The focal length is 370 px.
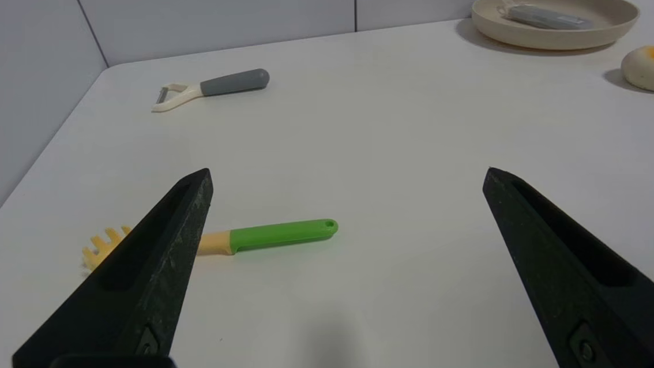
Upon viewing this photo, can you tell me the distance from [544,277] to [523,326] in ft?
0.506

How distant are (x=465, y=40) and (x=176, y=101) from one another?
41.5 centimetres

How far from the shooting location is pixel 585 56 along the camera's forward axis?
474 millimetres

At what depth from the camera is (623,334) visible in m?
0.068

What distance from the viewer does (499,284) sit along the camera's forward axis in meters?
0.242

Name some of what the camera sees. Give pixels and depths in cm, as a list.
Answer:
- green-handled pasta fork (279, 233): 26.2 cm

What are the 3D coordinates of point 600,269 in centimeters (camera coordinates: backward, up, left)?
(-8.3, -1.9, -6.0)

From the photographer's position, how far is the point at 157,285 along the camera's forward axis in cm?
7.8

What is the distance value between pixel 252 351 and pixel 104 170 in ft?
0.830

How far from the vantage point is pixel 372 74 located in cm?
47.9

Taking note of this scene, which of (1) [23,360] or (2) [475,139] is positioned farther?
(2) [475,139]

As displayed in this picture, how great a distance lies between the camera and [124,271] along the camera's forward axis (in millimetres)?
79

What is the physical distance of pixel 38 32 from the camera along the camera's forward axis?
417 millimetres

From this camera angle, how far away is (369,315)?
228mm

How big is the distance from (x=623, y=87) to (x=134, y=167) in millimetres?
523

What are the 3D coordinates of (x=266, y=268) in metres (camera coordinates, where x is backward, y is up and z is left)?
(-0.258, -0.059, 0.042)

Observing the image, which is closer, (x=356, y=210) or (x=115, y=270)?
(x=115, y=270)

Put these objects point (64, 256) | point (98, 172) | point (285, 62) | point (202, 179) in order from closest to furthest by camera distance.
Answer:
point (202, 179) < point (64, 256) < point (98, 172) < point (285, 62)
